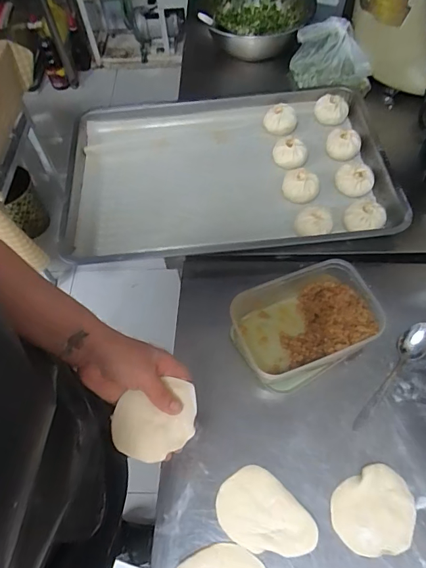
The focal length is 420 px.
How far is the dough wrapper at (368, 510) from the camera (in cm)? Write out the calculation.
Opposite edges: (374, 463), (374, 558)
Actual size ≈ 11.7 cm
Size in the image = 558 − 463 = 95 px
Distance = focal length × actual size / size in the image = 420 × 11.7 / 95 = 51.7 cm
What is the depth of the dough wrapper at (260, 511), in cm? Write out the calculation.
Opposite edges: (229, 476), (304, 555)
Actual size ≈ 13.6 cm
Size in the image = √((304 − 229)² + (555 − 476)²) = 109 px
Distance = focal length × actual size / size in the image = 420 × 13.6 / 109 = 52.4 cm
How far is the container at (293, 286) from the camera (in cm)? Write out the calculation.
Opposite edges: (242, 357), (366, 283)
Actual size ≈ 21.3 cm
Size in the image = √((366 − 242)² + (357 − 283)²) = 144 px
Distance = focal length × actual size / size in the image = 420 × 21.3 / 144 = 62.1 cm
